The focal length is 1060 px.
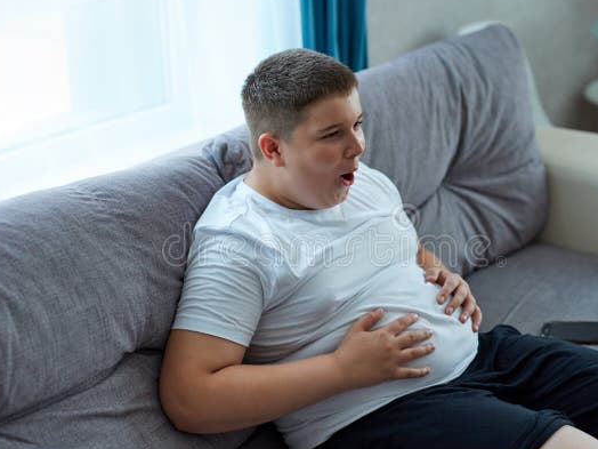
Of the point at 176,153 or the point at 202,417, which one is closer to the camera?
the point at 202,417

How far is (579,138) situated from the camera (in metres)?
2.68

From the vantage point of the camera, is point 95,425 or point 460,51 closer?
point 95,425

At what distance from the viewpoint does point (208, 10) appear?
94.2 inches

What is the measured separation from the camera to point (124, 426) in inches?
64.5

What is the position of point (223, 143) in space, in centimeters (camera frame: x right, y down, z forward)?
(-14, -15, 194)

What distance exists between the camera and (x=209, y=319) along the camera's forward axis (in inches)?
65.2

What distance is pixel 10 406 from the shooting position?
1.53 m

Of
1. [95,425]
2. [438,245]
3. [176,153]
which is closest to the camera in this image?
[95,425]

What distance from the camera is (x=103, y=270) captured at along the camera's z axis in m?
1.65

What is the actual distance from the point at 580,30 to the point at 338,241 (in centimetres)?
232

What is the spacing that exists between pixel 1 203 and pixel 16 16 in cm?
52

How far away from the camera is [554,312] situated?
7.32 feet

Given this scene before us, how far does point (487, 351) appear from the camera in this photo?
189 centimetres

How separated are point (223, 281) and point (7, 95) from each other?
2.35 ft

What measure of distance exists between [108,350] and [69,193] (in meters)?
0.26

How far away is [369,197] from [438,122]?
500 mm

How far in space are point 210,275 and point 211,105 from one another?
833 mm

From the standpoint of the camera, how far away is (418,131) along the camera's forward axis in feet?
7.55

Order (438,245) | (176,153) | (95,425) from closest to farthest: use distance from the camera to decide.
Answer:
(95,425) → (176,153) → (438,245)

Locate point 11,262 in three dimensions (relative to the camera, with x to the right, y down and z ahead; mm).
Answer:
(-419, 55, 1569)

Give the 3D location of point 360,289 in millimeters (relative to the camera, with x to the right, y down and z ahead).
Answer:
(102, 109, 1776)
